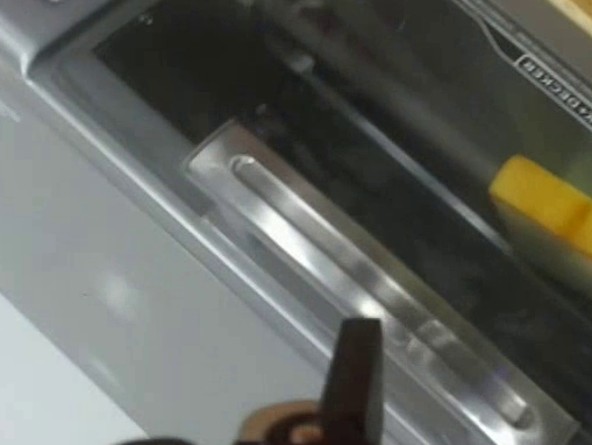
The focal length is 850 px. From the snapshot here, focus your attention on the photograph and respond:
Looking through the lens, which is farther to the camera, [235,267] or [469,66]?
[469,66]

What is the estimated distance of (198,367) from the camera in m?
0.361

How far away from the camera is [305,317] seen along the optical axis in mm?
273

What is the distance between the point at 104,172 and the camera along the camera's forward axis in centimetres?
31.0

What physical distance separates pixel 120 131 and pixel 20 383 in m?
0.328

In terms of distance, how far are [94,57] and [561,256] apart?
179 millimetres

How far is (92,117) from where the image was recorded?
305 millimetres

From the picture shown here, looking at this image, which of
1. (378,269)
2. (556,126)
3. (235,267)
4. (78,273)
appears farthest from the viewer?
(78,273)

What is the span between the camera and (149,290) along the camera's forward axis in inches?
13.65

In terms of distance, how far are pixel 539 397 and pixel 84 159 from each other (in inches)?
7.08

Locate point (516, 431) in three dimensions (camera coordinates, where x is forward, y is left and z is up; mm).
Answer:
(214, -57, -54)

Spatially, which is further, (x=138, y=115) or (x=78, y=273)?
(x=78, y=273)

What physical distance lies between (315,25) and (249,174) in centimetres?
13.1

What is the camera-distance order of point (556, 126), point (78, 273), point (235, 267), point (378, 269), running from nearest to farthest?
point (378, 269) → point (235, 267) → point (556, 126) → point (78, 273)

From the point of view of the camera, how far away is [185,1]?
323 mm

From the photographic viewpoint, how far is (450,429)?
0.251 meters

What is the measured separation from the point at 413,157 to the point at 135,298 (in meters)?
0.126

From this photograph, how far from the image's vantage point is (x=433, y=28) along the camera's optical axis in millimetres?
354

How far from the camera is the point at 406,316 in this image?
22.6 cm

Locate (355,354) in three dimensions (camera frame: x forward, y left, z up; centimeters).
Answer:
(14.0, -1.0, -2.2)

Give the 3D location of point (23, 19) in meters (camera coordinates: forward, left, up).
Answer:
(0.306, 0.087, 0.067)

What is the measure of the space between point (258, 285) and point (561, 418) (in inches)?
4.28
